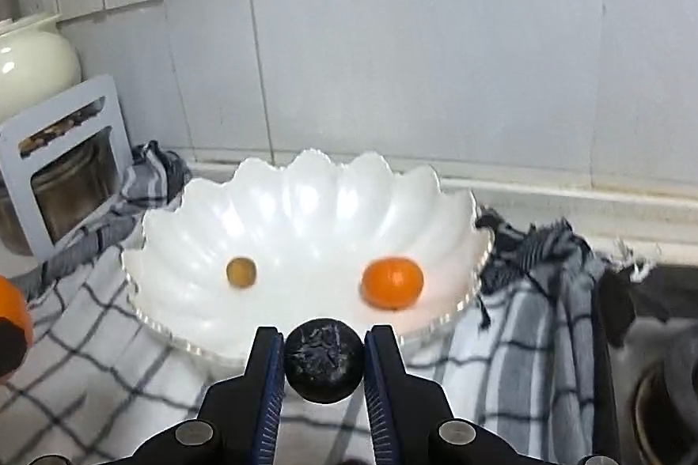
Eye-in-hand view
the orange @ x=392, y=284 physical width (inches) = 1.8
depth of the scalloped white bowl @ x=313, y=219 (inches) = 18.7
